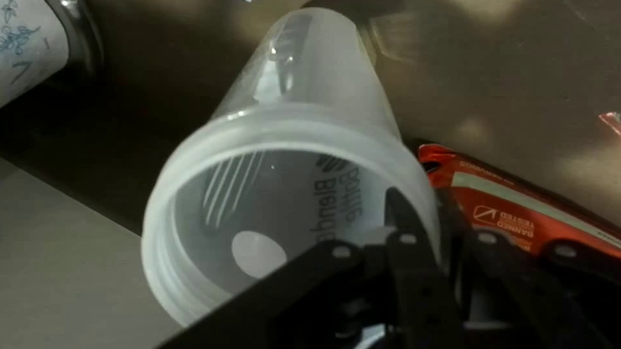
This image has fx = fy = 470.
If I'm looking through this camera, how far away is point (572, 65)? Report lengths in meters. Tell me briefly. 0.261 m, roughly.
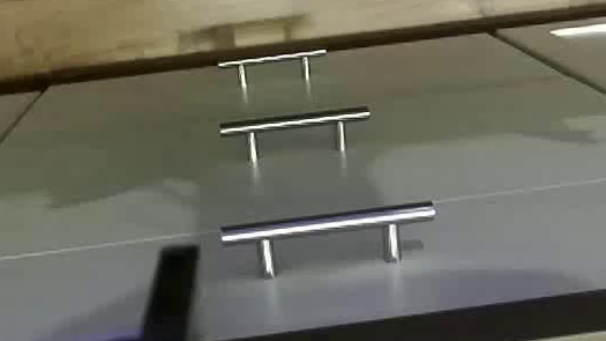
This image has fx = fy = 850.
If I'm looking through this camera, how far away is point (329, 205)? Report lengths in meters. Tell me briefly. 0.649 m, roughly.
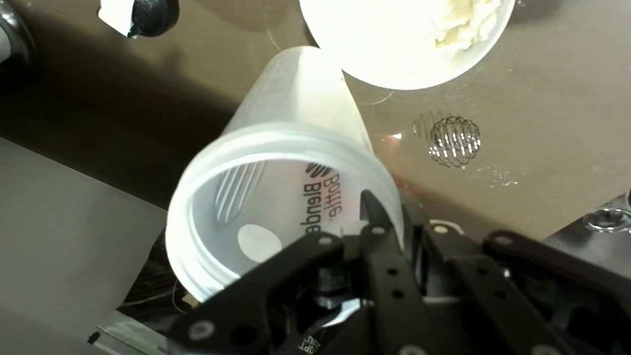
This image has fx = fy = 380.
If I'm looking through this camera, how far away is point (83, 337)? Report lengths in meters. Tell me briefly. 0.484 m, roughly.
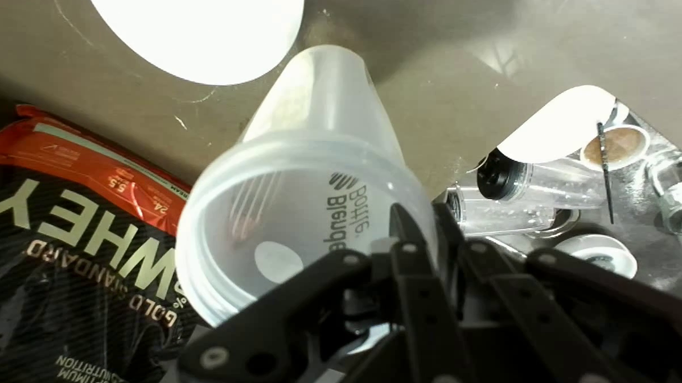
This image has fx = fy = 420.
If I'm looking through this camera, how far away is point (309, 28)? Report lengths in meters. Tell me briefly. 0.391 m, roughly.
